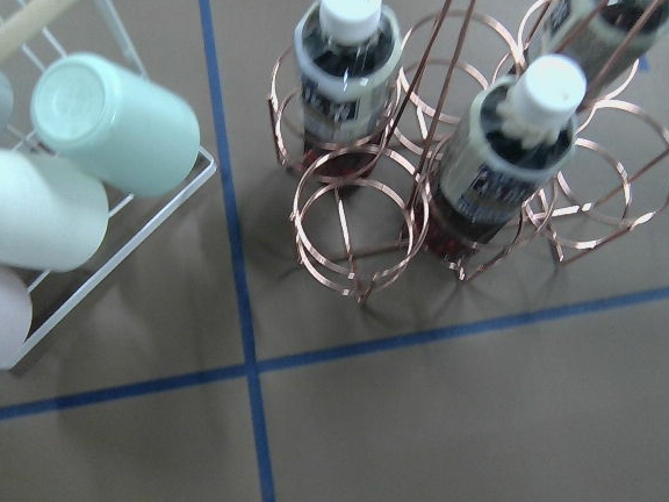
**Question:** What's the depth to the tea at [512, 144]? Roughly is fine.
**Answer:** It's 283mm away.

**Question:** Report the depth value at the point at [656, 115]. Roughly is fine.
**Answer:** About 498mm from the camera.

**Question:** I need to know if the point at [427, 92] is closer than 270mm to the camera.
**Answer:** No.

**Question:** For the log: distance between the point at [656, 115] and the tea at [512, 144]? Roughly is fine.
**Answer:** ~307mm

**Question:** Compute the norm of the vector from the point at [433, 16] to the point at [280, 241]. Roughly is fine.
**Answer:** Roughly 264mm in a straight line.

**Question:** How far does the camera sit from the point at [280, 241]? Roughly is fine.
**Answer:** Approximately 454mm.

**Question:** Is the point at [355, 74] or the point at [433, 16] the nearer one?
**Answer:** The point at [355, 74] is the nearer one.

